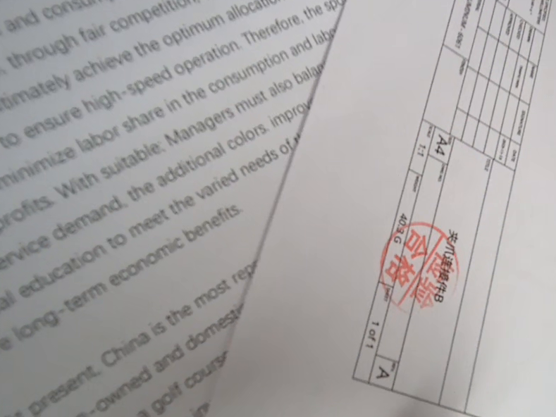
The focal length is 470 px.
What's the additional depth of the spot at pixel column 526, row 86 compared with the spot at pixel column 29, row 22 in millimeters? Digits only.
27
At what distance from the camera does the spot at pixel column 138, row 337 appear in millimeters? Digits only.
102
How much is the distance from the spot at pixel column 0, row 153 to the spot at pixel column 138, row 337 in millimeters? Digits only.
41
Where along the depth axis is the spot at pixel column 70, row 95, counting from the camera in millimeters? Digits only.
110
